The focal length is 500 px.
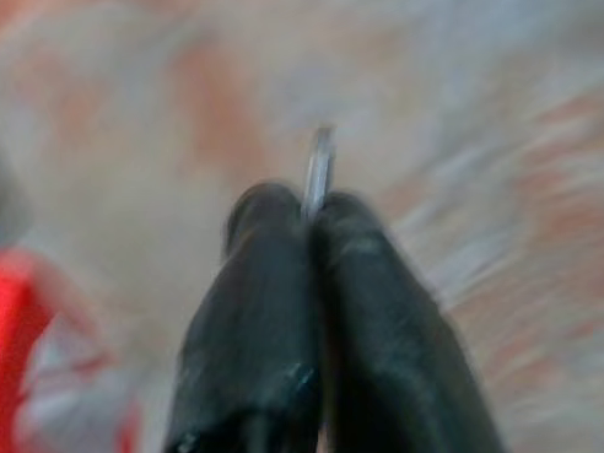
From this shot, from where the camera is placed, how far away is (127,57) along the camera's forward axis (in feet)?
0.706

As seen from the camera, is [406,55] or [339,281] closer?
[339,281]

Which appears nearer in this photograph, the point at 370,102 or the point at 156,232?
the point at 370,102

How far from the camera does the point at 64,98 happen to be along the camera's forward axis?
0.743 feet

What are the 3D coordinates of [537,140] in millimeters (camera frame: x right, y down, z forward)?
(120, -44, 256)

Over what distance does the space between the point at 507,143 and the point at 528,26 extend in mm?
60

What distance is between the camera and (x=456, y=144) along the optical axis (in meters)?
0.254

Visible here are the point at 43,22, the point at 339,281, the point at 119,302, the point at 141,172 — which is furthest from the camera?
the point at 119,302

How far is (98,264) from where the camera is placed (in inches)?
11.88

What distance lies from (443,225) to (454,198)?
0.064 ft

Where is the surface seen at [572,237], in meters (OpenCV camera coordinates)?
(0.161, 0.006, 0.302)

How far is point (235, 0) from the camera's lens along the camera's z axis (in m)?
0.202

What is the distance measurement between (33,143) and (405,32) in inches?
7.46

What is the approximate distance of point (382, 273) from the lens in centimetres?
6.5

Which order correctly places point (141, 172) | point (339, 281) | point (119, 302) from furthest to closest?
point (119, 302), point (141, 172), point (339, 281)

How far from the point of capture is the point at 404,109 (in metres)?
0.240

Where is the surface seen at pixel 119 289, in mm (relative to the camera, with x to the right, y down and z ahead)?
(-119, 41, 317)

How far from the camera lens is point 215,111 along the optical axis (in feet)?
0.776

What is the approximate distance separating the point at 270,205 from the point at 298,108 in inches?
6.54

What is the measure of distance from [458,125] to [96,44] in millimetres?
176

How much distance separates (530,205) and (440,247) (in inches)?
2.18

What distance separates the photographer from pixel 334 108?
238 millimetres
